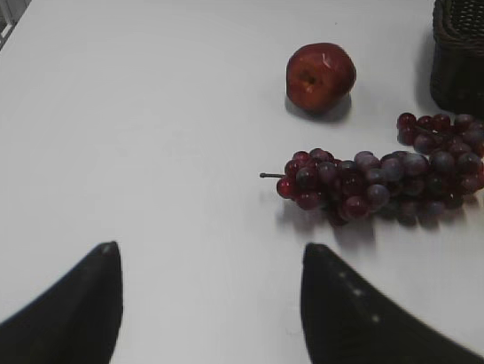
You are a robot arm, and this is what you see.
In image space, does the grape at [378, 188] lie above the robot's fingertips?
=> yes
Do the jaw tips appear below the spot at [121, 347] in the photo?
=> no
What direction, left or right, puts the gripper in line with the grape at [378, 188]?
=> right
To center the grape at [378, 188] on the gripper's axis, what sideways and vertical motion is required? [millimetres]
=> 145 mm right and 84 mm down
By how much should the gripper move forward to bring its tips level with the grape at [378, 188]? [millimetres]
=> 234 mm
